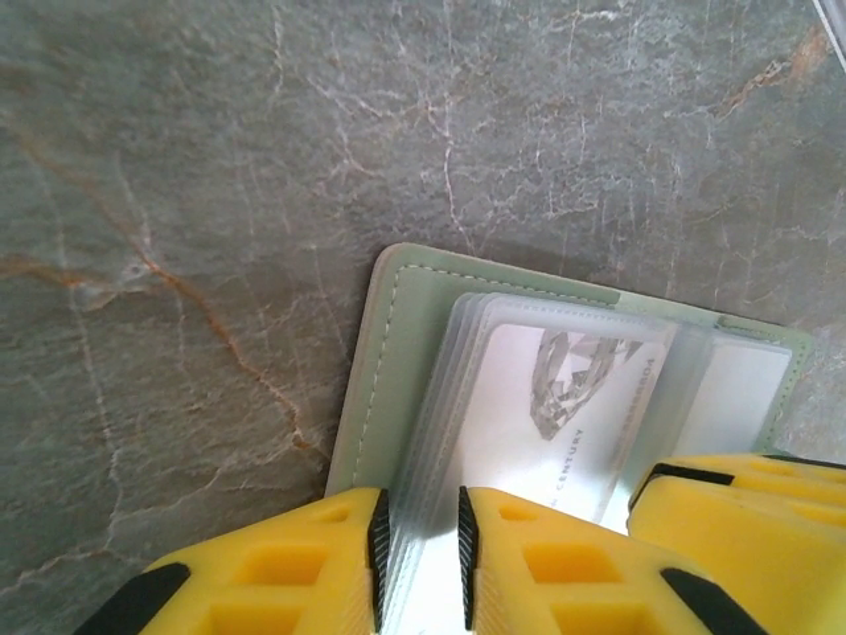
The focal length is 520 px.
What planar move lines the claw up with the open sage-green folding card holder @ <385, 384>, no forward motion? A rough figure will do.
Left by 7 mm; up by 24 mm.
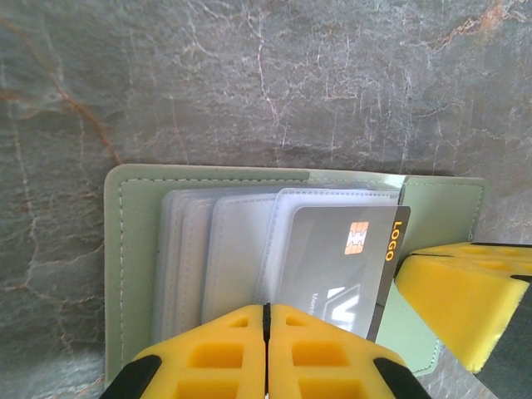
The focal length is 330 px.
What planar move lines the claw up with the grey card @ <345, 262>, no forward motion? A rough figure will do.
Right by 26 mm; up by 6 mm.
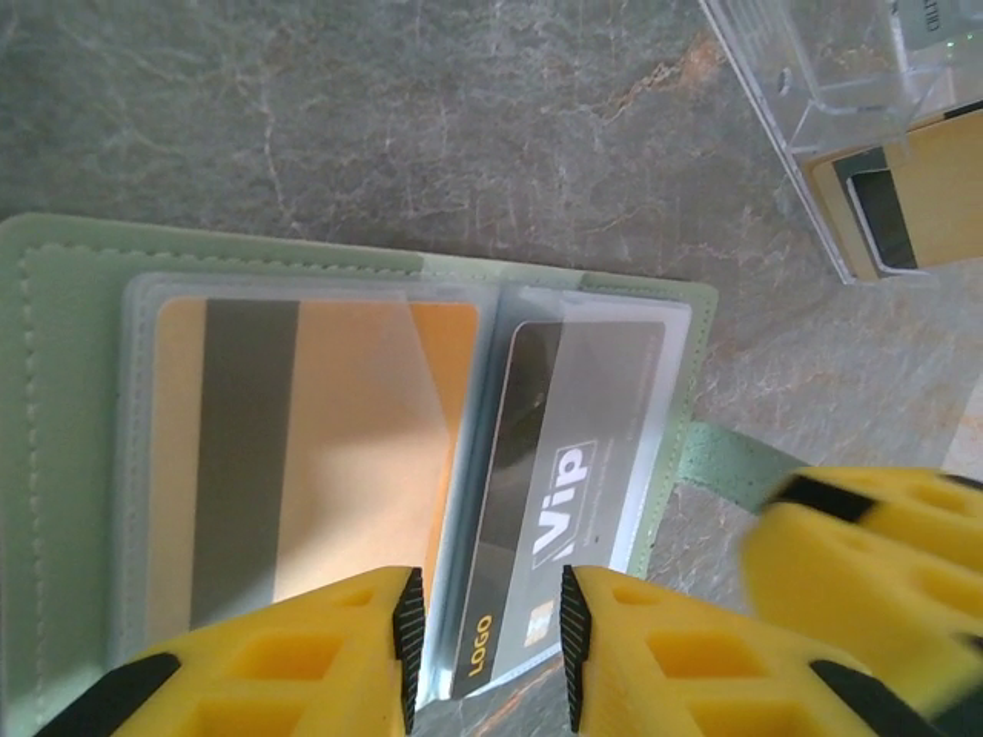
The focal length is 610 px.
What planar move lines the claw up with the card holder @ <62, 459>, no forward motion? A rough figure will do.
Left by 57 mm; up by 27 mm.
